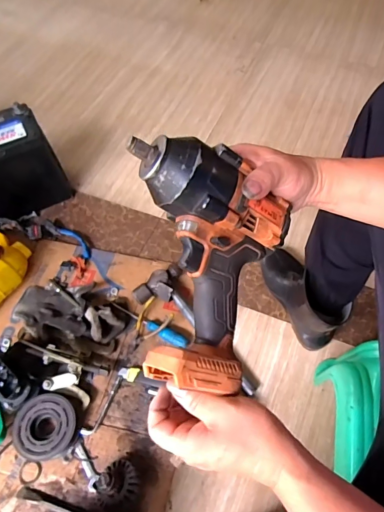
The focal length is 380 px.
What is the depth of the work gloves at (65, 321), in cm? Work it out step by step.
Edges: (18, 300), (128, 328)
True span: about 24.1 cm
Span in pixels = sqrt((128 - 18)^2 + (328 - 300)^2) = 114 px
Distance = focal length * true span / span in pixels = 380 * 24.1 / 114 = 80.3 cm
